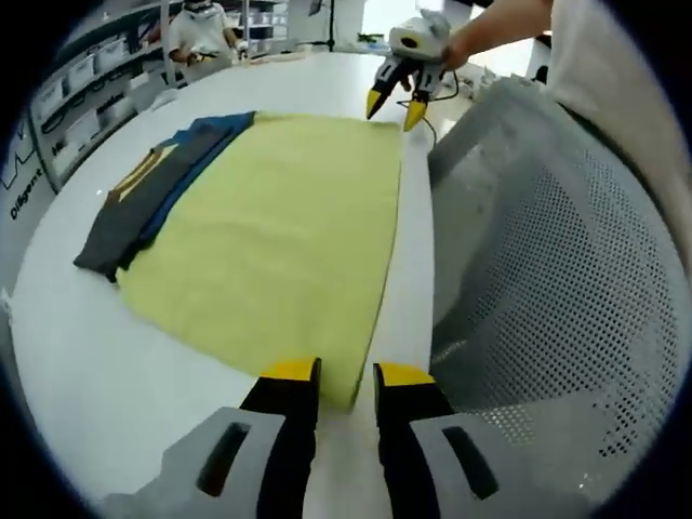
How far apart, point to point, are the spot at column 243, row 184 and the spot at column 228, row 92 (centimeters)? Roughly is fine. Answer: 55 centimeters
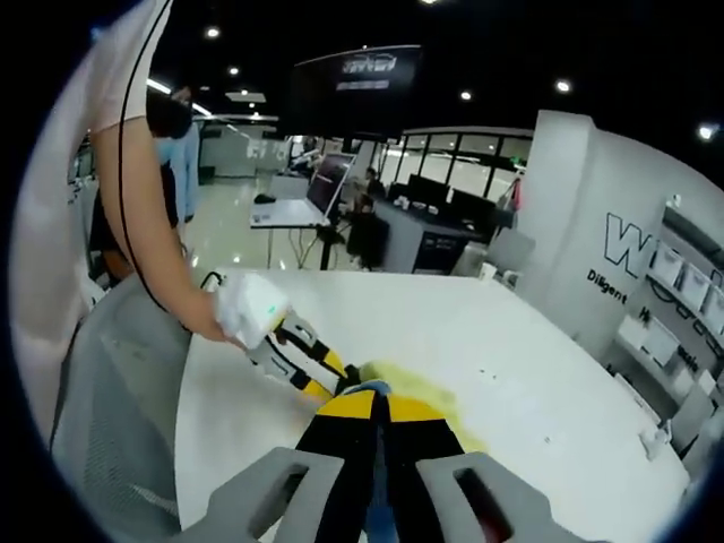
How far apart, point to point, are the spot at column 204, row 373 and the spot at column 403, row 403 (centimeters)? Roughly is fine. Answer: 37 centimeters
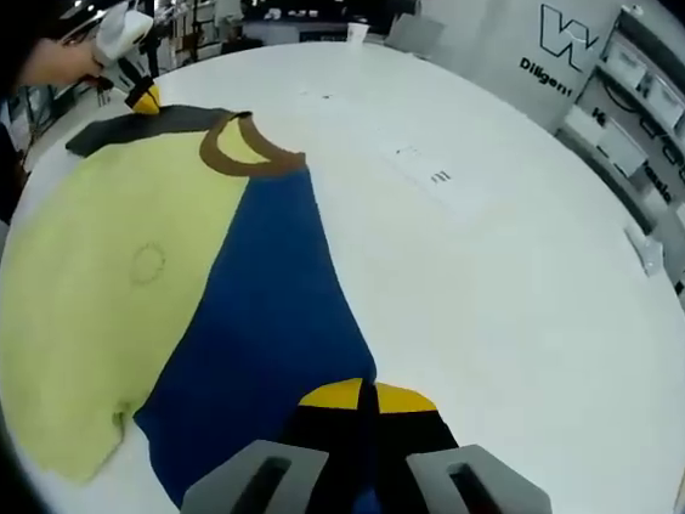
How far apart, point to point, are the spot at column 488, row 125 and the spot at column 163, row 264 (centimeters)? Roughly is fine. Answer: 50 centimeters
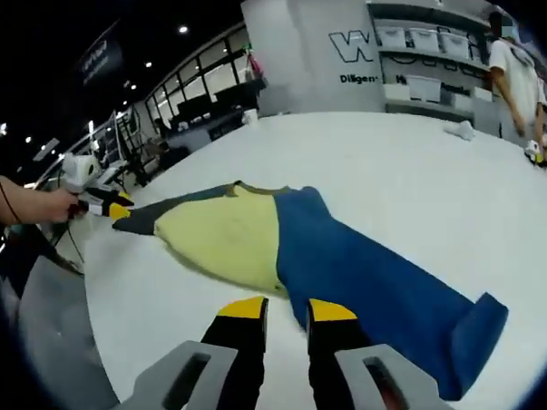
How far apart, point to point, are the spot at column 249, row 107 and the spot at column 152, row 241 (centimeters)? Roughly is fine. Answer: 265 centimeters
